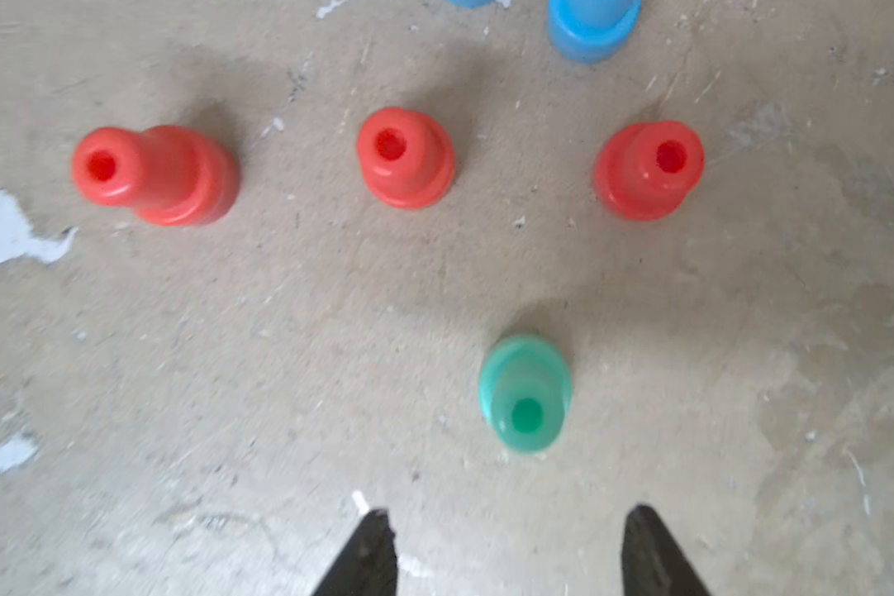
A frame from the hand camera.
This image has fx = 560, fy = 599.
**teleop check: sideways distance from claw to the capped green stamp at column 523, row 394 in cm?**
Right: 0.3 centimeters

**The capped green stamp at column 523, row 394: still ahead of the fingertips after they advance 2 centimeters in the direction they face?**
Yes

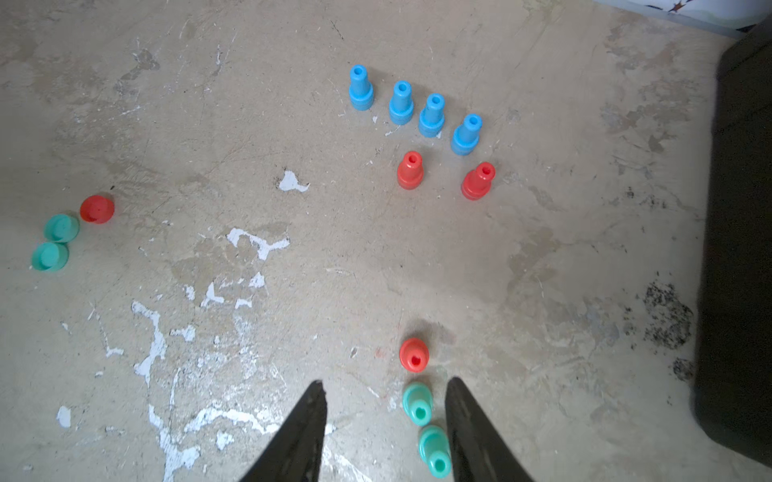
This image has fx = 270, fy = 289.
**teleop check: sideways distance from claw to the upright red stamp at column 413, row 354 in cm?**
Right: 2.2 centimeters

**The upright red stamp at column 413, row 354: still ahead of the fingertips after they advance 17 centimeters in the direction they face?**
No

